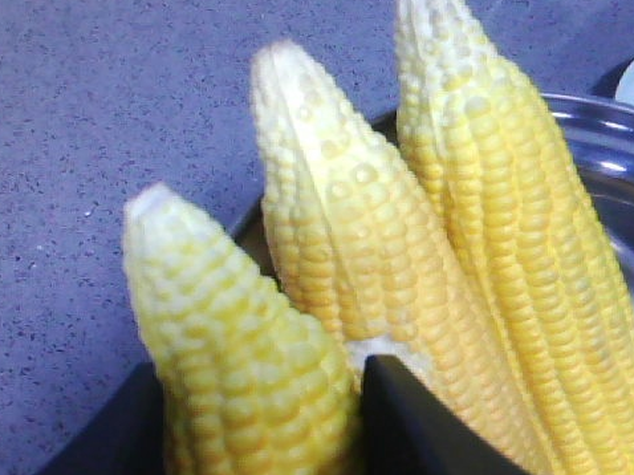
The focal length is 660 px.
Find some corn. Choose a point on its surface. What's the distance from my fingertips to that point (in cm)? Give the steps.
Where the fingertips would meet: pixel (265, 402), depth ≈ 12.0 cm
Corn: pixel (261, 429), depth ≈ 10.6 cm
Ahead = object depth - fingertip depth = 10.6 - 12.0 = -1.4 cm
Right of the fingertips ≈ -0.1 cm
Down from the fingertips ≈ 0.1 cm
Straight-line distance = √(ahead² + right² + down²) = √((-1.4)² + (-0.1)² + 0.1²) = 1.4 cm
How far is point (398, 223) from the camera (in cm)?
14.8
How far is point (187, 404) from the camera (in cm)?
10.8
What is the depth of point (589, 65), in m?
0.424
